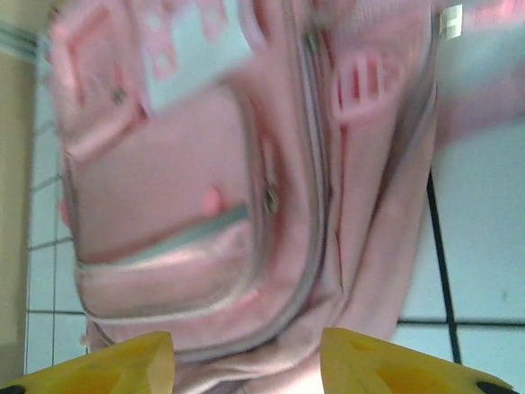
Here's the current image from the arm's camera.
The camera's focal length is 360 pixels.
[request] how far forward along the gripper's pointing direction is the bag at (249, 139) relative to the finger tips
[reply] approximately 137 millimeters
